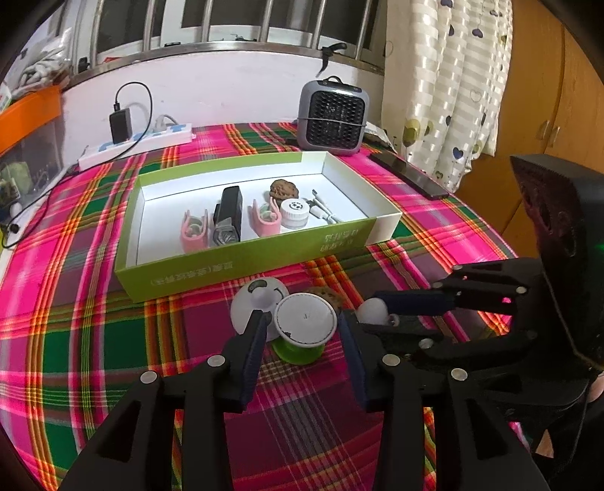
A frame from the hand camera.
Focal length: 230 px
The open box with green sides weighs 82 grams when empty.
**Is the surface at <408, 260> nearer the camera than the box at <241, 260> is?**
No

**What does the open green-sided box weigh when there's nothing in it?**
82 grams

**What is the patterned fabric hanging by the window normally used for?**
It is a curtain, used to block light and give privacy.

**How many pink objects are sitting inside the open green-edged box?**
Two

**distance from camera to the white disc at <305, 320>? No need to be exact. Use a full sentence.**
The distance between the lens and the white disc at <305, 320> is 0.12 meters.

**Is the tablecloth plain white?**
No, it's colorful plaid.

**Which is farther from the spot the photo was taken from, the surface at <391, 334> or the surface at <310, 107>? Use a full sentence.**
Checking the surface at <391, 334> against the surface at <310, 107>, the farther from the camera turns out to be the surface at <310, 107>.

